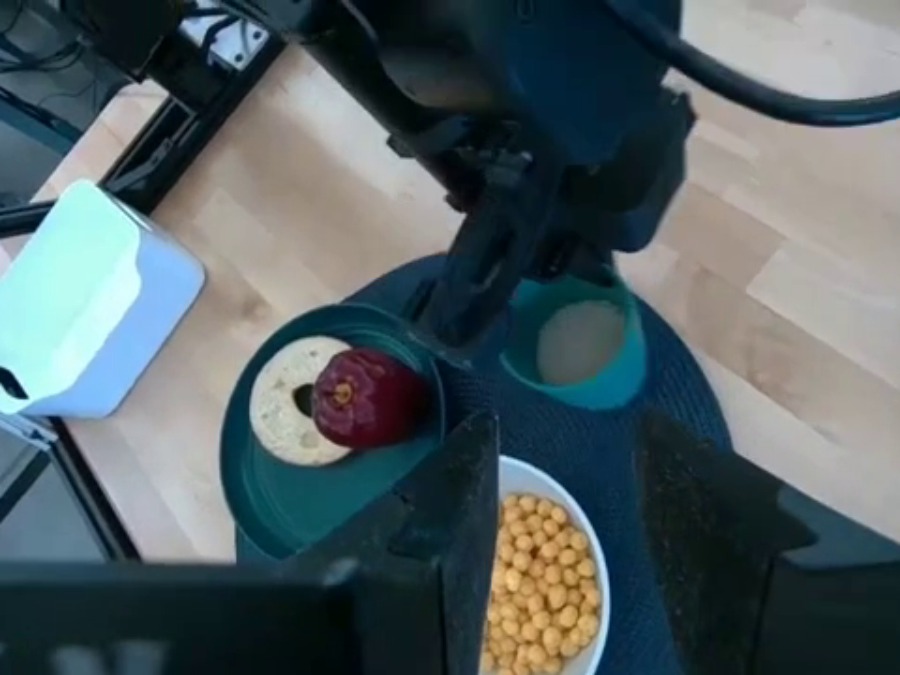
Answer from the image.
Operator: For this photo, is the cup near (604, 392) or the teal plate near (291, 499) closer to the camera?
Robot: cup
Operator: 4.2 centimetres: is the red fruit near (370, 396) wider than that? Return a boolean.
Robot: true
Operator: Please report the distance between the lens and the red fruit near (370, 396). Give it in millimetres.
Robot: 404
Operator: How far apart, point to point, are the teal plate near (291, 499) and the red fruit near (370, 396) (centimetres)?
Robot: 14.3
